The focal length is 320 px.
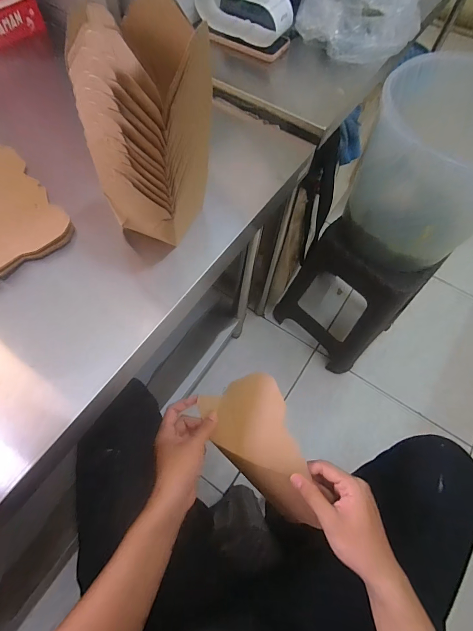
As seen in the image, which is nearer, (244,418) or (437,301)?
(244,418)

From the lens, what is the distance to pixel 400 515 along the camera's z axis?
50.2cm

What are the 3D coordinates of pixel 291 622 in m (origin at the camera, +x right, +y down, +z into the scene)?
(0.066, 0.374, 0.392)

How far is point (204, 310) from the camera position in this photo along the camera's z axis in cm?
108.3

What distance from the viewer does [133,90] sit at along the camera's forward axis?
0.263 metres

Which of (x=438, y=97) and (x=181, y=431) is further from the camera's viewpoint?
(x=438, y=97)

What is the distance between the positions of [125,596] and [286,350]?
3.211 feet

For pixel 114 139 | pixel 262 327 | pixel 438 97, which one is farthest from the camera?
pixel 262 327

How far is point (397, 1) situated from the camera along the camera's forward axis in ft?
2.219

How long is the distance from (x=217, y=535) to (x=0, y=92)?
104.6 centimetres

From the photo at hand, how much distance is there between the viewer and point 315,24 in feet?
1.972

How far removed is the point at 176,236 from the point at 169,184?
0.092m

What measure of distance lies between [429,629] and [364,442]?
0.843 m

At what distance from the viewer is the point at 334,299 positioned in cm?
141.1

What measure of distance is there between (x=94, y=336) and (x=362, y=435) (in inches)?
38.91

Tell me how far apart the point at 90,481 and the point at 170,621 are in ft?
0.679

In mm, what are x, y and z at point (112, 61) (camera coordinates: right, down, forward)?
(-97, -196, 248)

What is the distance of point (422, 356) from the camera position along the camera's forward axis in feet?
4.286

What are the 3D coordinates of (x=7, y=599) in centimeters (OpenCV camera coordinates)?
(-55.9, 69.1, 75.1)

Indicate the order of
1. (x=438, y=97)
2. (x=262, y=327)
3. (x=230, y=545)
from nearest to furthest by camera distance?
1. (x=230, y=545)
2. (x=438, y=97)
3. (x=262, y=327)

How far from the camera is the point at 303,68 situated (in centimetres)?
66.5

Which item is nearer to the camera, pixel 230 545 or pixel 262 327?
pixel 230 545

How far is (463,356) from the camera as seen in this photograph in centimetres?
132.2
